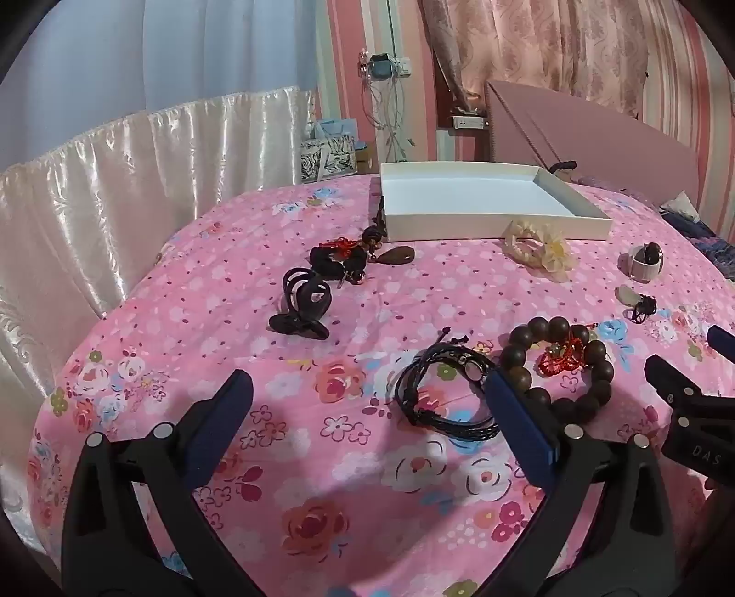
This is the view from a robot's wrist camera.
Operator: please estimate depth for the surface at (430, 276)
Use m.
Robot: around 0.270 meters
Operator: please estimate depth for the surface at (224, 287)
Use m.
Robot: around 0.270 meters
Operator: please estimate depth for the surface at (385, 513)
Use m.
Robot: around 0.115 meters
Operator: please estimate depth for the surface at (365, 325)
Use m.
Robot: around 0.226 meters
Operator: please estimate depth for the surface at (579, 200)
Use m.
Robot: around 0.350 meters
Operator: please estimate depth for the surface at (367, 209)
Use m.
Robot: around 0.404 meters
